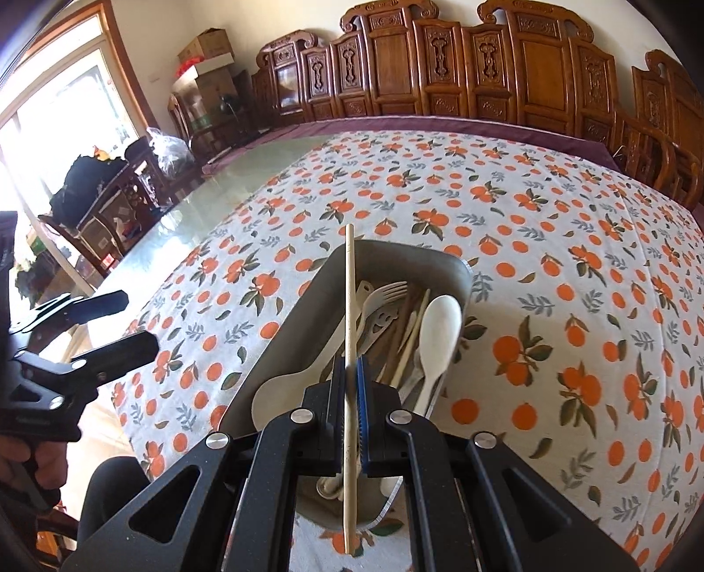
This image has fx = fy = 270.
**Question:** I need to know which is nearer the camera, point 280,115 or point 471,363.
**Answer:** point 471,363

**Question:** Point 340,119 and point 327,483: which of them is farther from the lens?
**Answer:** point 340,119

**Question:** Which one is deeper in the image, point 201,175 or point 246,225?
**Answer:** point 201,175

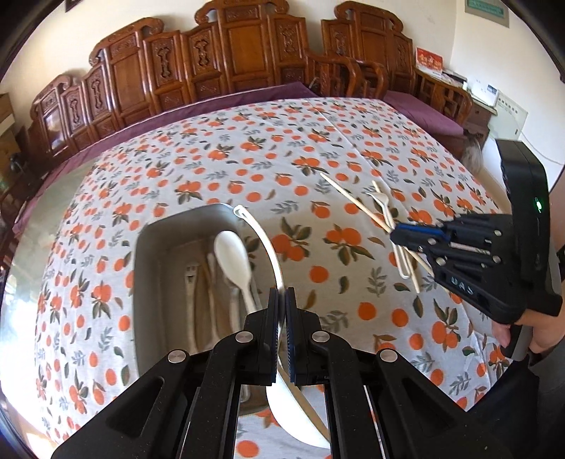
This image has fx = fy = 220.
**Question:** I need to know which is nearer the camera, point 396,335 or point 385,176.
**Answer:** point 396,335

**Question:** Point 301,182 and point 372,281: which of them is farther from the lens?
**Answer:** point 301,182

**Question:** Which one is deeper in the image, point 296,286 or point 368,114?
**Answer:** point 368,114

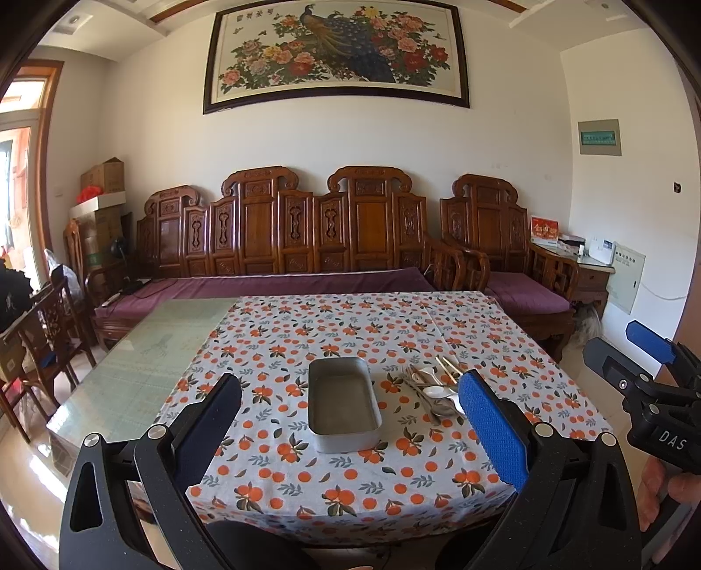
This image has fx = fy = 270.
**Question:** I need to know which is nearer the camera, point 203,108 or point 323,395.
**Answer:** point 323,395

**Question:** Point 354,305 and point 246,153: which of them is farther from the lens?
**Answer:** point 246,153

**Question:** Which one is deeper in the image, point 220,141 or point 417,297?
**Answer:** point 220,141

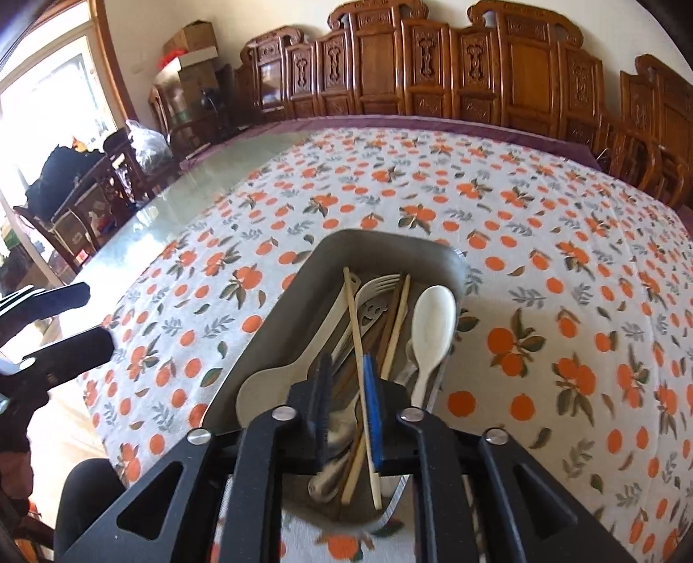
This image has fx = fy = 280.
**Question:** I need to know which is nearer the camera, point 230,297 or point 340,98.
**Answer:** point 230,297

**Question:** Point 525,286 and point 307,247: which of them is farther from the lens?
**Answer:** point 307,247

**Question:** Which one is deeper in the image, point 334,72 or point 395,458?
**Answer:** point 334,72

